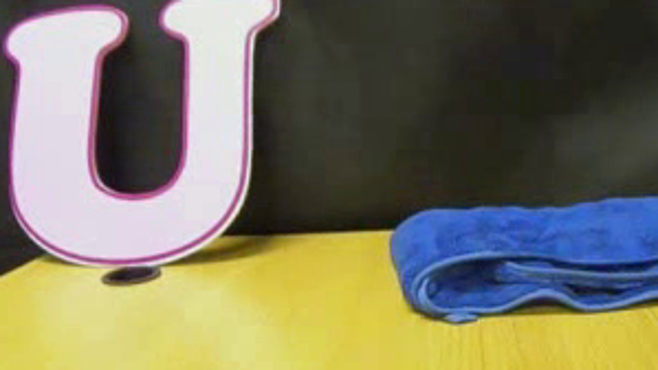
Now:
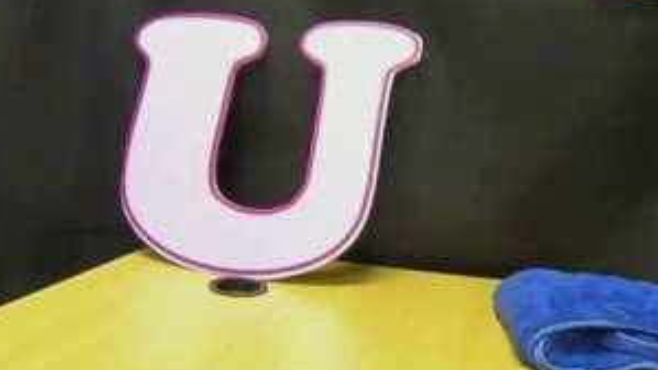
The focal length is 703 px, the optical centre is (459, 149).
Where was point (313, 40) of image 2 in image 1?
[172, 15]
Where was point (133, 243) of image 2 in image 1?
[30, 249]
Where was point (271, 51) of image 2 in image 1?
[133, 34]
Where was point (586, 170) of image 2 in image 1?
[468, 103]
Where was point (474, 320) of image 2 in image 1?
[369, 273]
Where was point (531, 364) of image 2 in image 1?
[419, 309]
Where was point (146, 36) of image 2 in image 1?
[13, 41]
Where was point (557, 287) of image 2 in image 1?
[447, 225]
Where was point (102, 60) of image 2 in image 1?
out of view
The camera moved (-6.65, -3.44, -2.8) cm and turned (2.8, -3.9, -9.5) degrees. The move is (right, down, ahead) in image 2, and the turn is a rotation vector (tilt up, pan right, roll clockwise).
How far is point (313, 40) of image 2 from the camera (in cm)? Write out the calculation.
In image 1: (172, 15)
Lens distortion: too large to triangulate
Depth by eye ~ 70.5 cm
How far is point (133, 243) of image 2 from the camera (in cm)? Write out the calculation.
In image 1: (30, 249)
Lens distortion: too large to triangulate
Depth by eye ~ 69.7 cm
